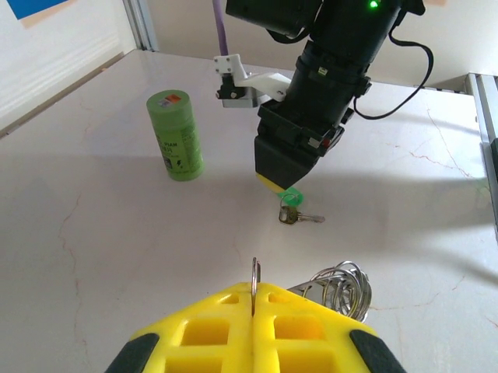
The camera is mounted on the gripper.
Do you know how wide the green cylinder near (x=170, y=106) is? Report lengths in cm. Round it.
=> 5 cm
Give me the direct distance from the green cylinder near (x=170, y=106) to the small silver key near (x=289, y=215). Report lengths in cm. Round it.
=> 18 cm
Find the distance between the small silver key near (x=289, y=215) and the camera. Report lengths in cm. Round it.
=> 35 cm
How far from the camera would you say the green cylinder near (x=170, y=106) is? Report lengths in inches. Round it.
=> 13 in
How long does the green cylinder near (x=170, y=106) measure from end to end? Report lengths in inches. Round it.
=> 5 in
